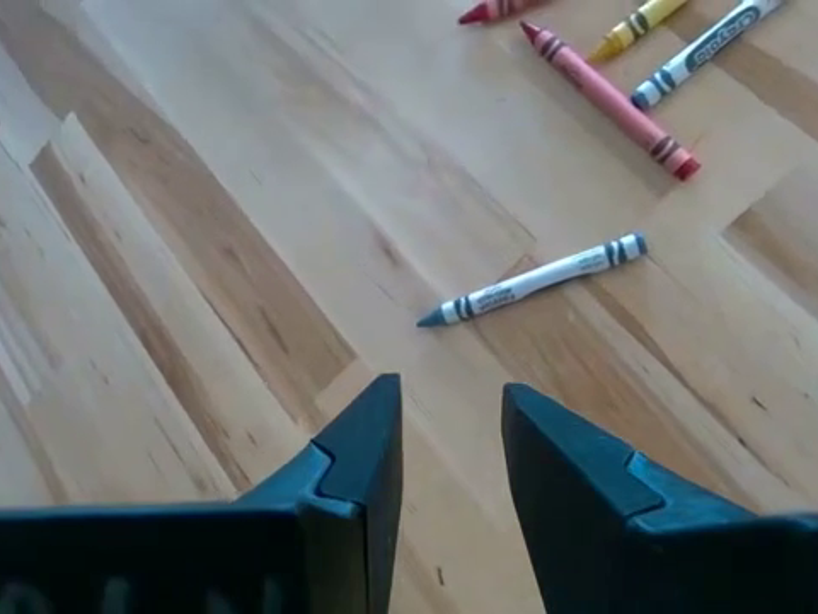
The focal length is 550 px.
Is the yellow crayon located at (629, 26) located at a straight-line distance greater than 380 millimetres from the gripper's fingertips?
A. Yes B. No
-> B
How must the yellow crayon located at (629, 26) translate in the camera frame (left/right, up/down, forward/back) to arrive where the red crayon located at (599, 91) is?
A. 11 millimetres to the left, then 24 millimetres down, then 2 millimetres forward B. 11 millimetres to the left, then 24 millimetres up, then 2 millimetres forward
-> A
